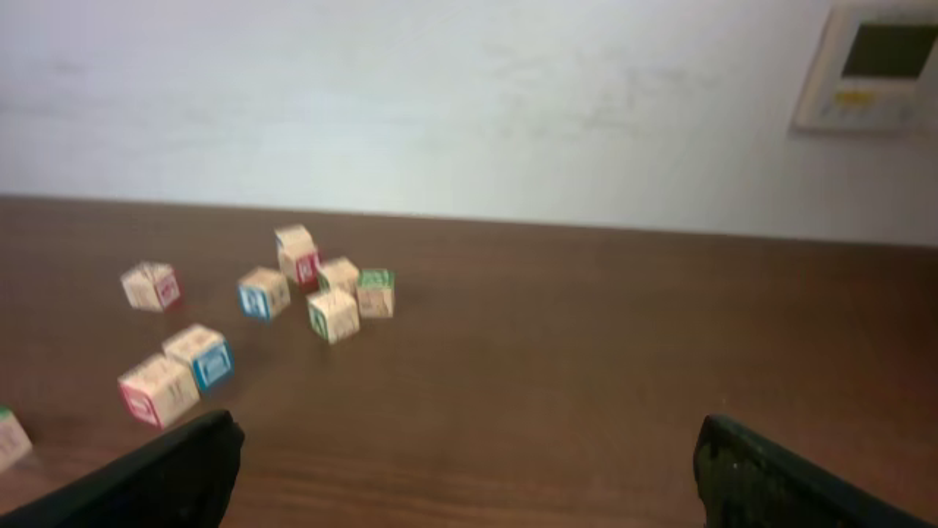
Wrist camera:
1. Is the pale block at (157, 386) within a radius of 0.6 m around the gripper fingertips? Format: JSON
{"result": true}
